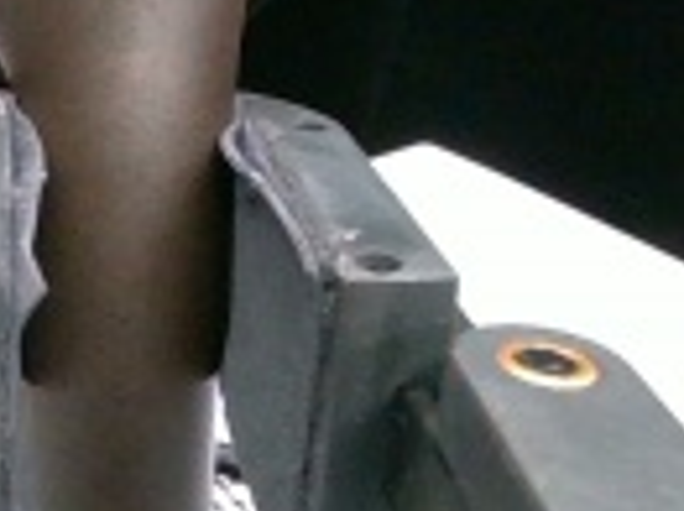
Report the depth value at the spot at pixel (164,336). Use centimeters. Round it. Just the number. 10
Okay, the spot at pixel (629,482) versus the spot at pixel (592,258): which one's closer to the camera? spot at pixel (629,482)
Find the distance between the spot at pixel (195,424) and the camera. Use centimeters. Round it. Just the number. 11
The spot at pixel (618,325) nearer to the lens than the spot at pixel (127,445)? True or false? false
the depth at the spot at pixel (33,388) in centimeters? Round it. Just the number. 10
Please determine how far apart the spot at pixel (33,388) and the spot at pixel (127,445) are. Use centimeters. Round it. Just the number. 1
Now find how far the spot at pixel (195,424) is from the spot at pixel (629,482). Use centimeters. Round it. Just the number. 5
